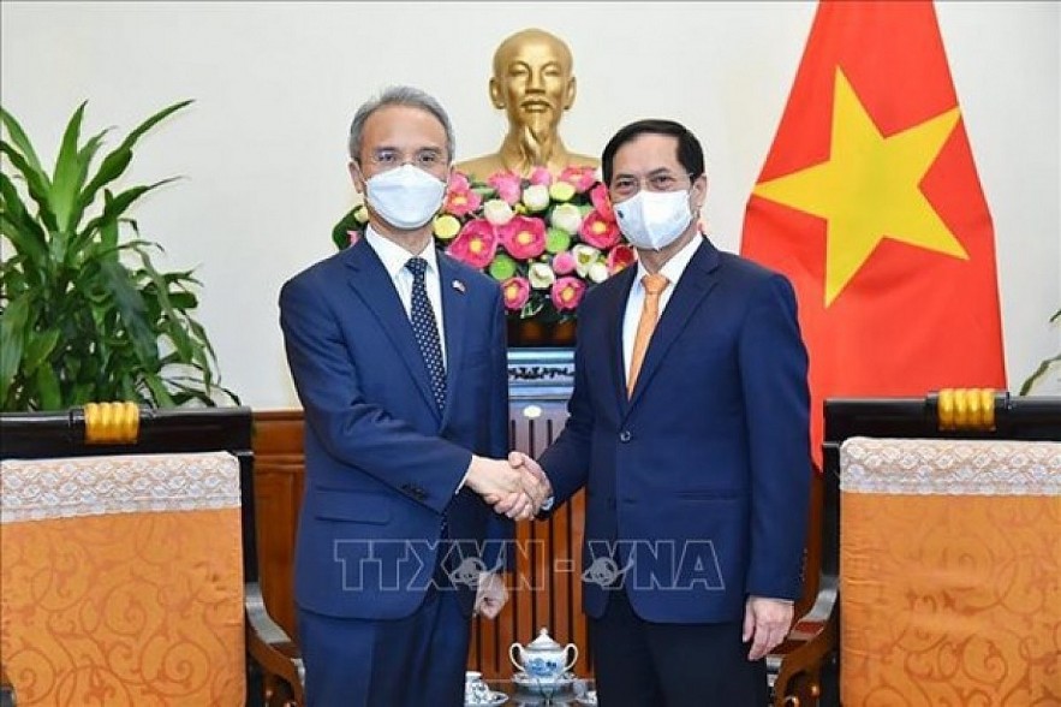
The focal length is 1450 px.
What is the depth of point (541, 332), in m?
2.920
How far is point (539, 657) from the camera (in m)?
2.523
